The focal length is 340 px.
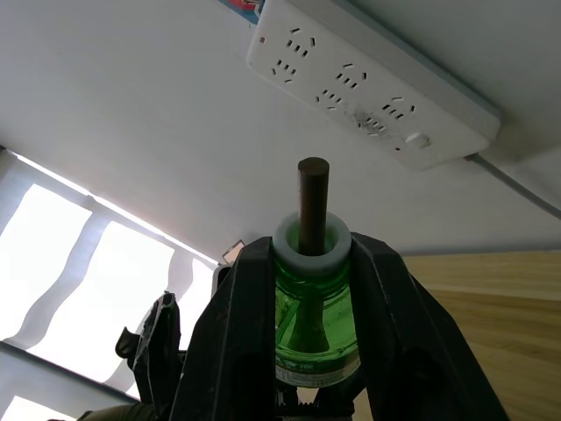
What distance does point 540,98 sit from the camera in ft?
0.728

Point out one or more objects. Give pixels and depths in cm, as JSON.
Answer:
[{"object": "power strip", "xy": [369, 92], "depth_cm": 23.6}]

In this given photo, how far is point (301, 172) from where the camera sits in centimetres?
7.8

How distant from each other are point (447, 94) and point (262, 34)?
129mm

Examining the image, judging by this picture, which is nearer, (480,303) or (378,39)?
(378,39)

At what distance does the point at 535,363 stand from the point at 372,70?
0.304 m

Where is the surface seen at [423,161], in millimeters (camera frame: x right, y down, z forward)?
(118, -43, 282)

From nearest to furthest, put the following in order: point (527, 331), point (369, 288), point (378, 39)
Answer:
1. point (369, 288)
2. point (378, 39)
3. point (527, 331)

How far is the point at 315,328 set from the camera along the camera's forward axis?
0.319ft

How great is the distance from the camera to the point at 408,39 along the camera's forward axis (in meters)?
0.222

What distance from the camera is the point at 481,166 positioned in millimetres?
286

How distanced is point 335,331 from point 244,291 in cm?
4.0

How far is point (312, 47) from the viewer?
0.220m

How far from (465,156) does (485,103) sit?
5.9 centimetres

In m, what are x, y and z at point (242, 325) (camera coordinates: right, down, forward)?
(-0.007, 0.021, 0.064)

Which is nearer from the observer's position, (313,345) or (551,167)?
(313,345)

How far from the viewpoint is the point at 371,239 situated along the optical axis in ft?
0.301

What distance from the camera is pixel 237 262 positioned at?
0.079 m
